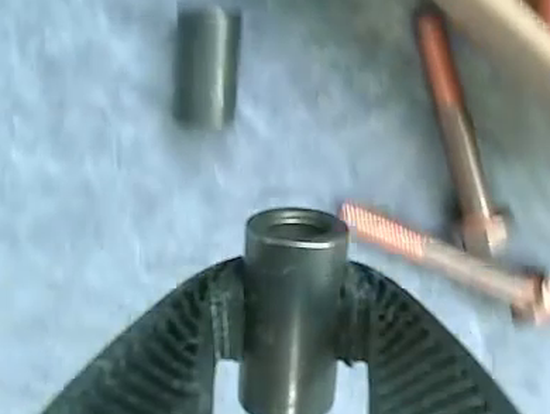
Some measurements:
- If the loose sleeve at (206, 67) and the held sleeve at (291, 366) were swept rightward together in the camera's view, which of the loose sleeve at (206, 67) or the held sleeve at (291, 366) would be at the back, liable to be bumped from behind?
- the loose sleeve
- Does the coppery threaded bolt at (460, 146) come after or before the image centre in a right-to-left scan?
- before
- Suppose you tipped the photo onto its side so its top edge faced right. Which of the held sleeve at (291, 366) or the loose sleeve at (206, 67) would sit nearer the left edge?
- the held sleeve
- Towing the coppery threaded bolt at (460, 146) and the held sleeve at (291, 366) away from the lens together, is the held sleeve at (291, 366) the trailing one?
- yes
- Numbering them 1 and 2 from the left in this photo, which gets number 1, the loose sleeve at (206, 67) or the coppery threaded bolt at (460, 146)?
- the loose sleeve
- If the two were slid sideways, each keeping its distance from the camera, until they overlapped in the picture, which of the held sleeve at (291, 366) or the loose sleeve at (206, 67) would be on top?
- the held sleeve
